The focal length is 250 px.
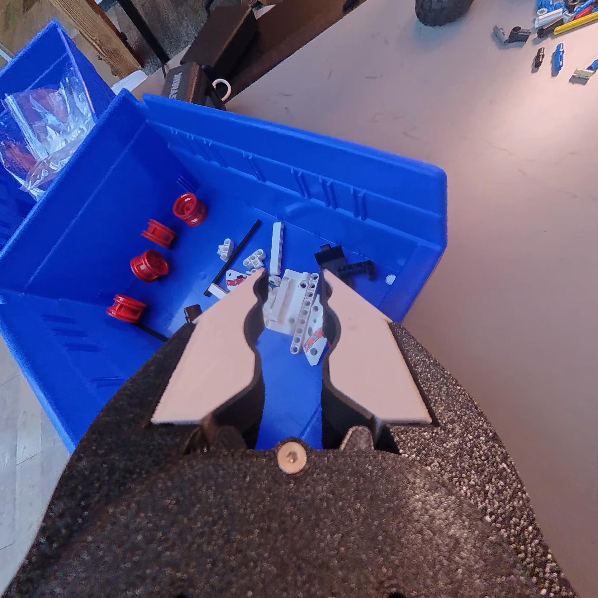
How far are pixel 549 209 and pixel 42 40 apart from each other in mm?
616

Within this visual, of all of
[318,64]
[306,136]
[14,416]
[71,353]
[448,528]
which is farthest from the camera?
[14,416]

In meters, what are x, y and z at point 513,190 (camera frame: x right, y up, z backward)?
(0.168, 0.085, -0.196)

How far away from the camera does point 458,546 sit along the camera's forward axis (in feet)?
0.135

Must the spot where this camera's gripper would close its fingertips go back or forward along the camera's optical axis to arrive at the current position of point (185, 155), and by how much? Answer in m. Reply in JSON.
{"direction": "forward", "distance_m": 0.103}

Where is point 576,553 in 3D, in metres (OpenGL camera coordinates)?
(0.150, -0.138, -0.136)

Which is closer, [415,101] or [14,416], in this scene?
[415,101]

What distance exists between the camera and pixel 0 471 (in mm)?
1221

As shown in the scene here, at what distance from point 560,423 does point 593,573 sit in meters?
0.072

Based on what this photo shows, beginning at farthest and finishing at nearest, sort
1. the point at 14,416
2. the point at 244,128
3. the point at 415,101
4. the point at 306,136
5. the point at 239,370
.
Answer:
1. the point at 14,416
2. the point at 415,101
3. the point at 244,128
4. the point at 306,136
5. the point at 239,370

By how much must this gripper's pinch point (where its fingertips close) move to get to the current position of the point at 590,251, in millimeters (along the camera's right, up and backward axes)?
(198, 18, -17)

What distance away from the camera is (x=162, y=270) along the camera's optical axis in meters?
0.273

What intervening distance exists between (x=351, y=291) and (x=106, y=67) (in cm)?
311.4

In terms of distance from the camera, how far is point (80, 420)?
0.483 ft

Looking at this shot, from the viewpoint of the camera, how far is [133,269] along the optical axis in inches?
10.28

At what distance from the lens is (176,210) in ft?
0.928

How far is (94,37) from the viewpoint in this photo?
161.7 centimetres

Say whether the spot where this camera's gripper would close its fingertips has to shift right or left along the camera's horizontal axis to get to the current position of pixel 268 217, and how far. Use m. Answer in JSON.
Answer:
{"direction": "left", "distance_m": 0.031}

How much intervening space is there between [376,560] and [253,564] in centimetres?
1.9

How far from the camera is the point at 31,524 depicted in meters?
1.082

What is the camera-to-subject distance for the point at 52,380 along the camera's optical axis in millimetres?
164

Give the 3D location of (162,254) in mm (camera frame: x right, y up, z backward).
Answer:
(-161, 53, -296)

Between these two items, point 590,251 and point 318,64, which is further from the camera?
point 318,64

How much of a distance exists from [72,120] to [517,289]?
54.2 cm

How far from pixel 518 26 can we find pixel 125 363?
1.488ft

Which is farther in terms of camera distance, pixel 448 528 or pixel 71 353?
pixel 71 353

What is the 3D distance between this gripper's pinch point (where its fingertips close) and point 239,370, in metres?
0.086
